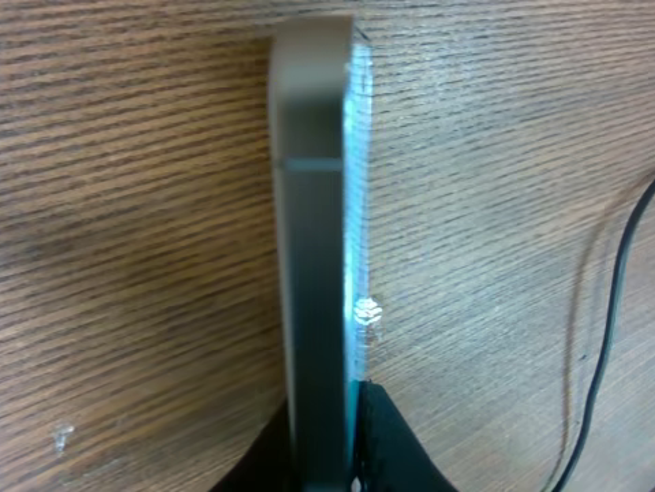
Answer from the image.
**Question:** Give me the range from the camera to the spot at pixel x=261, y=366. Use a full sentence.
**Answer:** Relative to the camera, the spot at pixel x=261, y=366 sits at a depth of 123 mm.

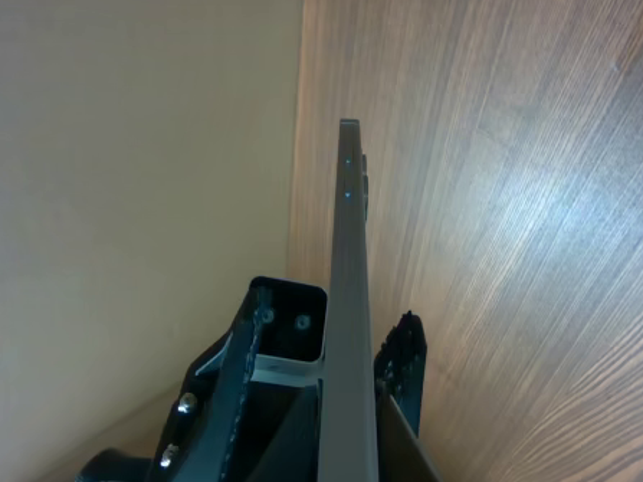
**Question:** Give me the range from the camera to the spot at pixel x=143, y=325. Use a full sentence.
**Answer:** Relative to the camera, the spot at pixel x=143, y=325 sits at a depth of 740 mm.

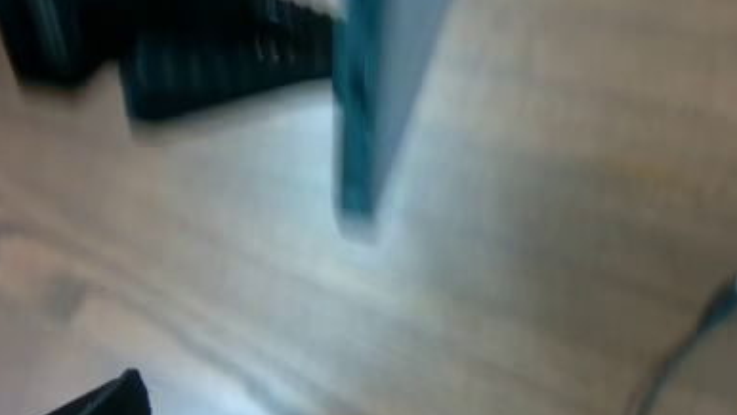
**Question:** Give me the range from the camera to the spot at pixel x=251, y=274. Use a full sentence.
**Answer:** Relative to the camera, the spot at pixel x=251, y=274 sits at a depth of 535 mm.

